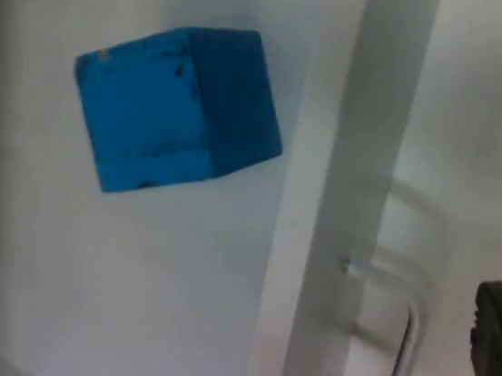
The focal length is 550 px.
For a person standing opposite the camera and facing it, which side of the blue block at (178, 107) is the handle at (384, 280) on from their point of view, left or right? left
Suppose the handle at (384, 280) is pushed on its right side, camera view. Does it slide toward the blue block at (178, 107)? yes
In image coordinates where y increases downward, which object has the smaller y value: the handle at (384, 280) or the blue block at (178, 107)? the blue block
